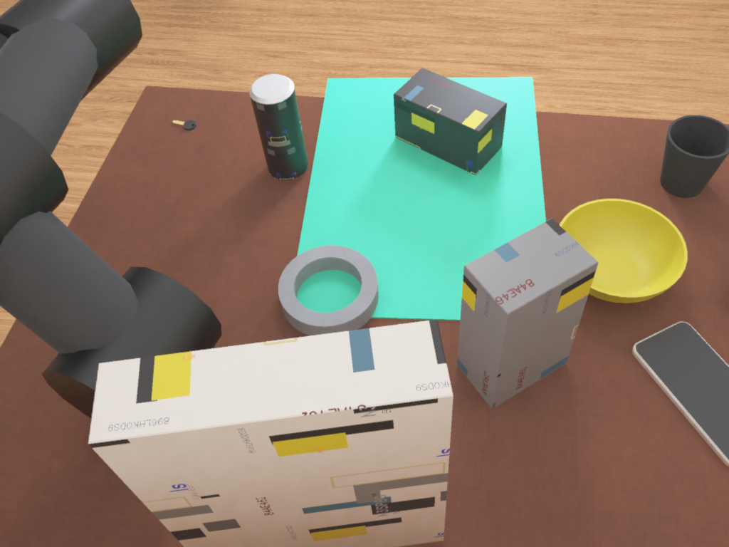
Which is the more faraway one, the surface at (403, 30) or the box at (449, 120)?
The surface at (403, 30) is further away.

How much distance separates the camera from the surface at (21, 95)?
I'd estimate 0.609 metres.

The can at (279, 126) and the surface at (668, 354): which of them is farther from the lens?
The can at (279, 126) is the more distant one.

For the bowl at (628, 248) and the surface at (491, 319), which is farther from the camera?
The bowl at (628, 248) is further.

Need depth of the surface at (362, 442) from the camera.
Roughly 0.452 metres.

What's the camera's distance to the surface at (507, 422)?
0.704 metres from the camera.

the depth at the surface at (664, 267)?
0.780 metres from the camera.

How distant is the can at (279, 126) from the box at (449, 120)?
Just about 0.206 metres.

